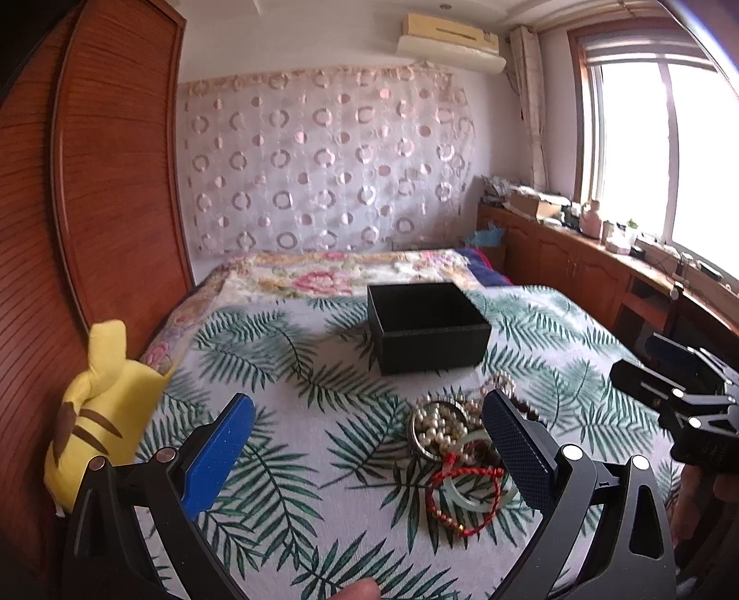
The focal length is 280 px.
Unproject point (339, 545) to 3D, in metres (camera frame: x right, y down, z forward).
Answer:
(-0.021, 0.165, 0.152)

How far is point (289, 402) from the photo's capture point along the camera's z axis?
27.8 centimetres

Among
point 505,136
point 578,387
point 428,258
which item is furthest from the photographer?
point 505,136

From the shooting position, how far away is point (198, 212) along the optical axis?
183.8 centimetres

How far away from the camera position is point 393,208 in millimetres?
2107

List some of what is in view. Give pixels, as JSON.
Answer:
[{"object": "metal bangle", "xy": [434, 428]}, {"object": "yellow plush toy", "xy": [96, 406]}]

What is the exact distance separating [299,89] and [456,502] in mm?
2309

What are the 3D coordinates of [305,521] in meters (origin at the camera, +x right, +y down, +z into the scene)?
(-0.047, 0.155, 0.167)

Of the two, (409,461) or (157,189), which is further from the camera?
(157,189)

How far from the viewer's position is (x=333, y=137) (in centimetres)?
177.0

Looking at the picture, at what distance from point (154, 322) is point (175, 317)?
136mm

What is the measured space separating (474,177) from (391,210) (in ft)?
2.520

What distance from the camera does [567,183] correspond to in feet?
5.105

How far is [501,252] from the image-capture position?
6.131 feet

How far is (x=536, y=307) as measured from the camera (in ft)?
1.488

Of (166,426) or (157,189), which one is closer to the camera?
(166,426)

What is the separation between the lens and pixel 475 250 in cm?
160.6

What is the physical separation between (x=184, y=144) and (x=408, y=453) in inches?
95.34
